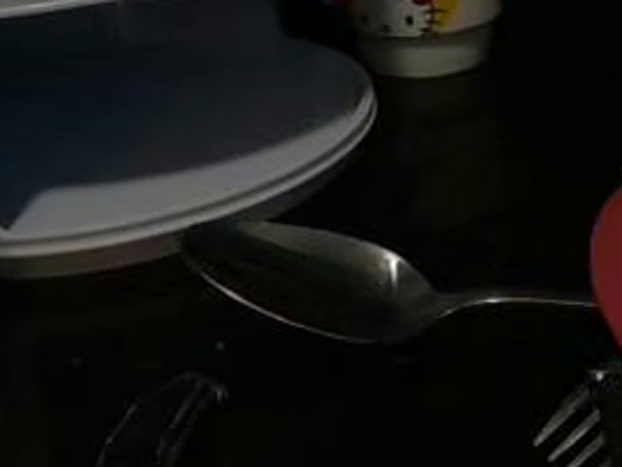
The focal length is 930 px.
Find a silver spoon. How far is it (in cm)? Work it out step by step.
Location: (335, 285)
Endpoints: (371, 342), (393, 256)
Size in pixels = √((393 − 371)² + (342 − 256)²) = 89 px
Physical size ≈ 2.3 cm
Depth = focal length × physical size ÷ size in pixels = 930 × 2.3 ÷ 89 = 24.0 cm
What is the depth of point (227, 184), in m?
0.344
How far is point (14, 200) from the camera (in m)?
0.342
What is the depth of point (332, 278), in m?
0.235
